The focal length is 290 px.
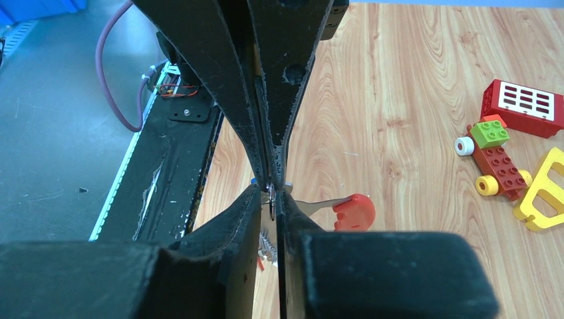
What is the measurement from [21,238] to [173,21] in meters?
0.48

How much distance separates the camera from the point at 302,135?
0.46 meters

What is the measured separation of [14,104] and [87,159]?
21.4cm

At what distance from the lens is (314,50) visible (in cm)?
8.6

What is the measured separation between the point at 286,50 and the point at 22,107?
2.087 feet

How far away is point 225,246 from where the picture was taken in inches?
2.89

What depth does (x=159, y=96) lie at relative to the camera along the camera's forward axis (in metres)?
0.51

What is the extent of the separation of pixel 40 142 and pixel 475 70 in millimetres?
765

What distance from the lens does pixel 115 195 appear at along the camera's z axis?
1.372ft

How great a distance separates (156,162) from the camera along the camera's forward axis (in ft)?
1.45

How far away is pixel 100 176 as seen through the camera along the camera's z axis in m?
0.43

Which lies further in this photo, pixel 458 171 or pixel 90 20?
pixel 90 20

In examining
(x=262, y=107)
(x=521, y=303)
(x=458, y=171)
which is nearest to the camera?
(x=262, y=107)

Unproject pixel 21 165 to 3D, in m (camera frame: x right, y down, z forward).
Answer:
(-0.412, 0.013, 0.452)

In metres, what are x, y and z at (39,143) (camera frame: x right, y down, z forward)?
(-0.400, -0.025, 0.472)

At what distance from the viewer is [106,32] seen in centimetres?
35.7

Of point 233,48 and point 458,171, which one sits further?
point 458,171
